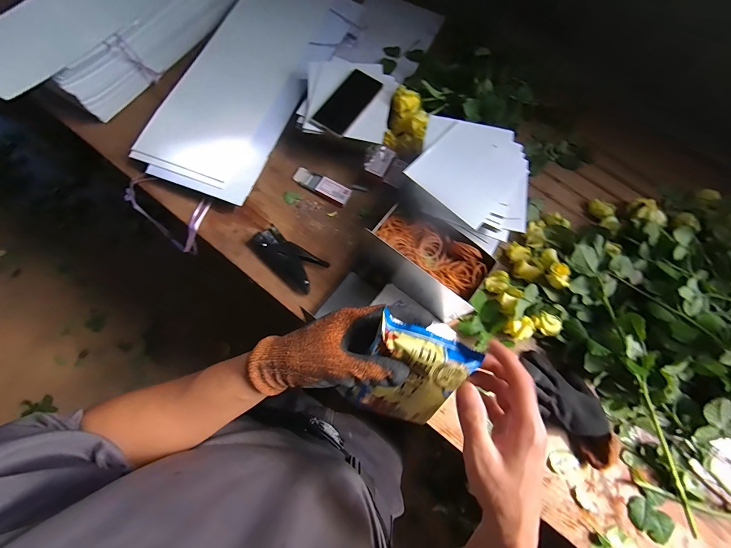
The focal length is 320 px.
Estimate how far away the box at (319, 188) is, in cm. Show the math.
Edge pixels: (295, 172), (349, 198)
Physical size across the line of sight ~ 12.7 cm
Apparent size = sqrt((349 - 295)**2 + (198 - 172)**2) = 60 px
Distance = focal length * physical size / apparent size = 320 * 12.7 / 60 = 67.7 cm
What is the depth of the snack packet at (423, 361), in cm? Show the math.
Edge pixels: (382, 311), (483, 361)
Physical size across the line of sight ~ 10.7 cm
Apparent size = sqrt((483 - 382)**2 + (361 - 311)**2) = 113 px
Distance = focal length * physical size / apparent size = 320 * 10.7 / 113 = 30.3 cm
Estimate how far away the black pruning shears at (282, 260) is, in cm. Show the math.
Edge pixels: (246, 242), (309, 291)
Physical size across the line of sight ~ 15.6 cm
Apparent size = sqrt((309 - 246)**2 + (291 - 242)**2) = 80 px
Distance = focal length * physical size / apparent size = 320 * 15.6 / 80 = 62.4 cm
